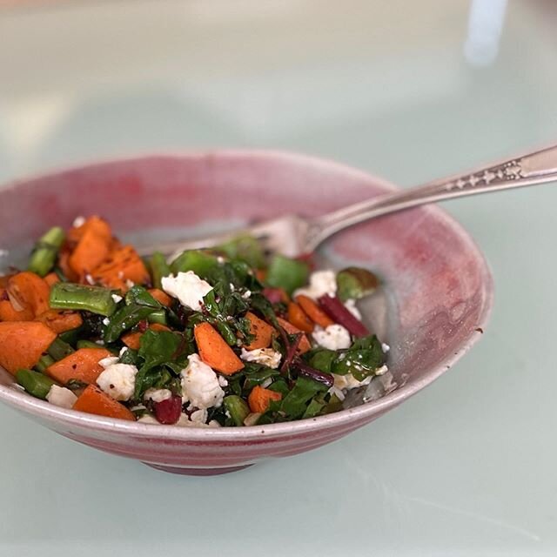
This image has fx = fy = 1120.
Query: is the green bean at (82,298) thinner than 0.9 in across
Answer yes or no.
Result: yes
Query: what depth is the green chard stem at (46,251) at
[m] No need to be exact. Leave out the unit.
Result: 0.60
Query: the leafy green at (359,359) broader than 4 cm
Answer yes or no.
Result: no
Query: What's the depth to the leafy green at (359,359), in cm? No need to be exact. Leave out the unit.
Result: 54
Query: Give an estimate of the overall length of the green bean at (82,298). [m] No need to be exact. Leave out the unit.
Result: 0.03
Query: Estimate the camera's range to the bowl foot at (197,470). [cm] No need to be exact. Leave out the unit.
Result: 50
